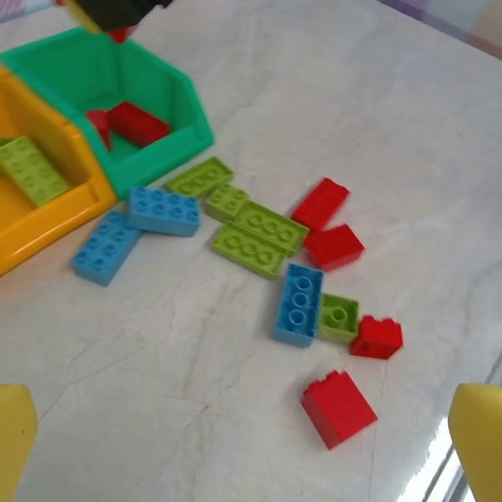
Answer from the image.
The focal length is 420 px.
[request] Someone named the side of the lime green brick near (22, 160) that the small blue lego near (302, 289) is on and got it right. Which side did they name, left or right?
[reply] Right
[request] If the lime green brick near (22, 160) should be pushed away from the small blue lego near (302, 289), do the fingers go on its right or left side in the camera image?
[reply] Right
